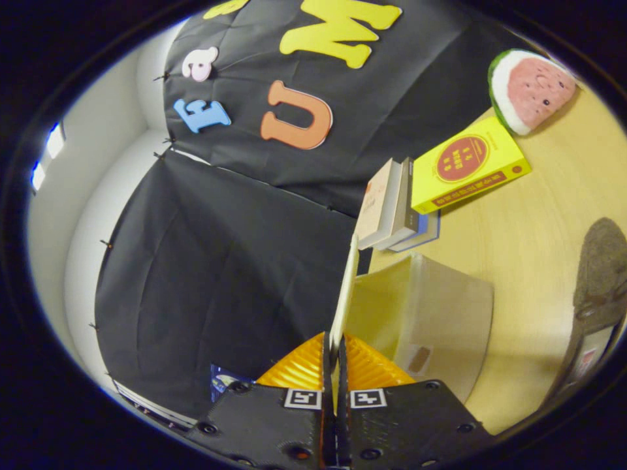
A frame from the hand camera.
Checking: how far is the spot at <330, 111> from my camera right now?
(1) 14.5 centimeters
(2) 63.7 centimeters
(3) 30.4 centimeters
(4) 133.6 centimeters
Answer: (2) 63.7 centimeters
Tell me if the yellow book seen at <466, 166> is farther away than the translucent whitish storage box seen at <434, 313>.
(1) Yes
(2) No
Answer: (1) Yes
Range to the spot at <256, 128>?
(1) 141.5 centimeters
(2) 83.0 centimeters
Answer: (2) 83.0 centimeters
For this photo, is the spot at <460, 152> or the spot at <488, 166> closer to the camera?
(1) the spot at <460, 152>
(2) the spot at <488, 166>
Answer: (2) the spot at <488, 166>
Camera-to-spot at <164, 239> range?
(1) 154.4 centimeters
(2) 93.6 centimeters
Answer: (2) 93.6 centimeters
